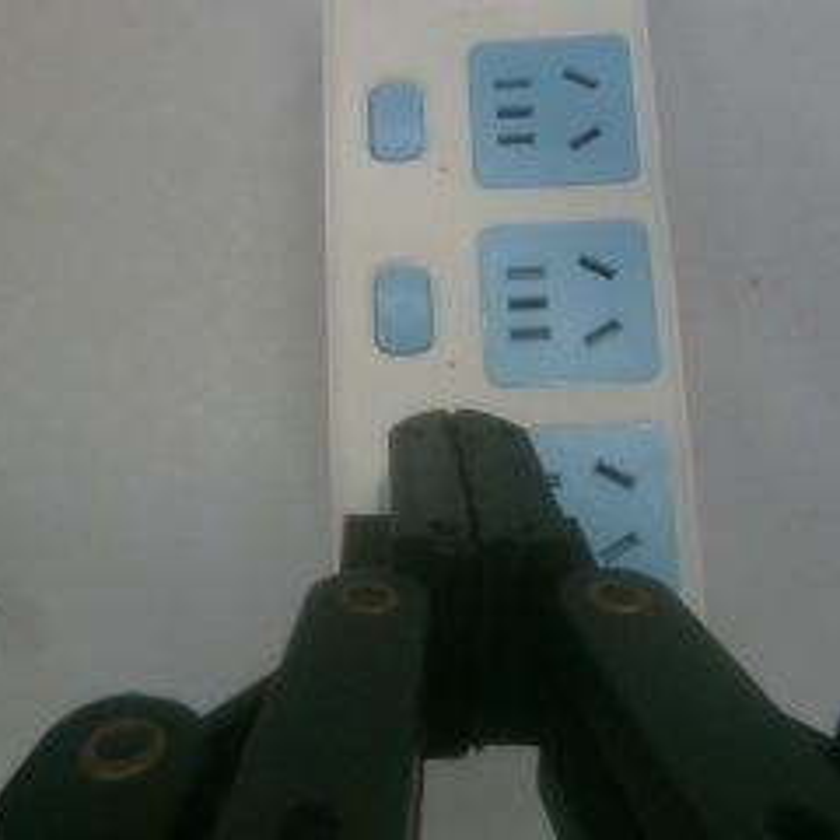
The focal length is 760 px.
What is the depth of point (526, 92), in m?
0.159
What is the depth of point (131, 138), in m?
0.193
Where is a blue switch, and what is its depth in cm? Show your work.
Location: (404, 285)
Edges: (404, 267), (404, 355)
Size in pixels = 355 - 267 = 88 px
Actual size ≈ 1.8 cm
Depth = focal length * actual size / size in pixels = 760 * 1.8 / 88 = 15.5 cm
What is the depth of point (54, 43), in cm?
19.7
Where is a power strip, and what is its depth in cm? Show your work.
Location: (502, 267)
Edges: (329, 307), (672, 302)
Size in pixels = sqrt((672 - 329)^2 + (307 - 302)^2) = 343 px
Actual size ≈ 6.8 cm
Depth = focal length * actual size / size in pixels = 760 * 6.8 / 343 = 15.1 cm
